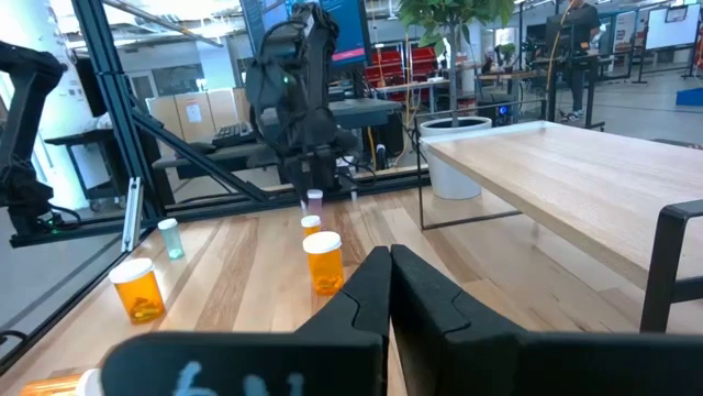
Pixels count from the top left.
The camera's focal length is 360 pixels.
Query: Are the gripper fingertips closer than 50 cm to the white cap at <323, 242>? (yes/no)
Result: Yes.
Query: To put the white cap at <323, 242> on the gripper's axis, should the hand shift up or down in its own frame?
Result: Down.
